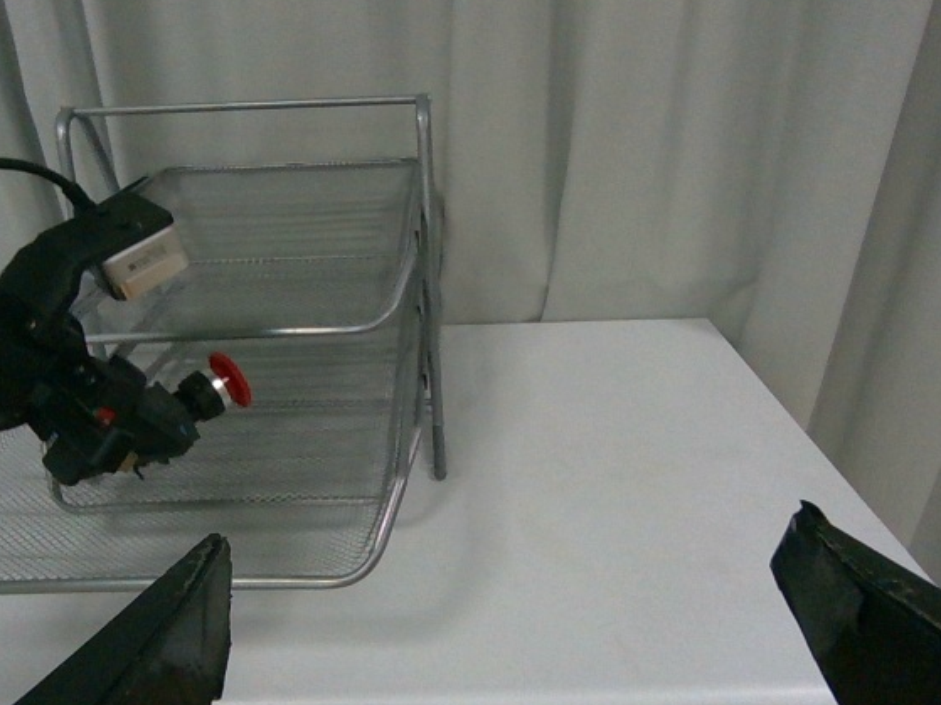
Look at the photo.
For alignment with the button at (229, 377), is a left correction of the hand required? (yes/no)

yes

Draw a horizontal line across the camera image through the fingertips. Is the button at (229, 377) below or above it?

above

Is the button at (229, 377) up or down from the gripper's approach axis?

down

